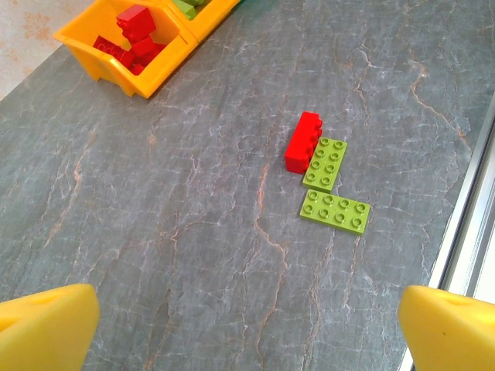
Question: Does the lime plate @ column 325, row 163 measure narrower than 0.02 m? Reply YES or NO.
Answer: NO

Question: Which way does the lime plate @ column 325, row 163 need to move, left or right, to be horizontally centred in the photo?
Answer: left

